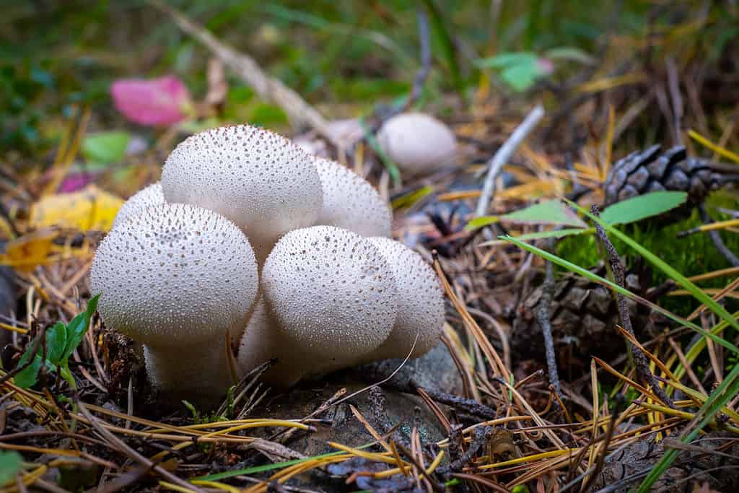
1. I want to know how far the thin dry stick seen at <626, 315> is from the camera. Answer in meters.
0.203 m
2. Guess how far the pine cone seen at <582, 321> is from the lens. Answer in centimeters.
24.2 cm
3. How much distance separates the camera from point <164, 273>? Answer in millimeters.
186 mm
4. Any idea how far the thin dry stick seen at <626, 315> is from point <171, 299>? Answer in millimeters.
118 mm
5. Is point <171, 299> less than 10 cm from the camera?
nope
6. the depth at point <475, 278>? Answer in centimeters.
28.7 cm
